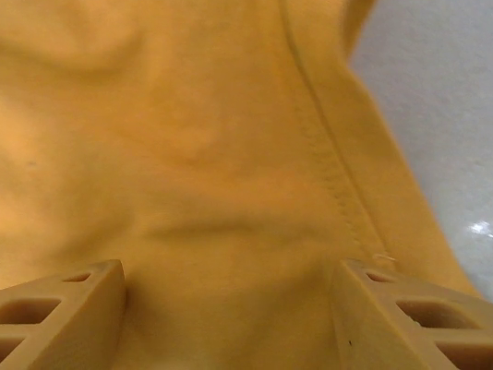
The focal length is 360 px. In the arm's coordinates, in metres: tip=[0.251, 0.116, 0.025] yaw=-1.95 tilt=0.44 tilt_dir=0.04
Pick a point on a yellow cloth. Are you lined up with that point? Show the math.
Yellow cloth: pixel (150, 104)
Spot straight below the gripper: (231, 271)
Offset right in the picture ~ -0.024 m
Offset up in the picture ~ 0.045 m
Picture right, in the arm's axes = (cos(yaw), sin(yaw)) = (cos(-1.95), sin(-1.95)) = (-0.370, -0.929)
Picture up, in the arm's axes = (-sin(yaw), cos(yaw)) = (0.929, -0.370)
Move = offset right * picture right + offset up * picture up = -0.024 * (-0.370, -0.929) + 0.045 * (0.929, -0.370) = (0.051, 0.006) m
Goal = tip + move = (0.251, 0.116) + (0.051, 0.006) = (0.302, 0.122) m
Length of the move = sqrt(0.051**2 + 0.006**2) = 0.051 m
Lined up (within 0.02 m)? 0.051 >= 0.02, so no
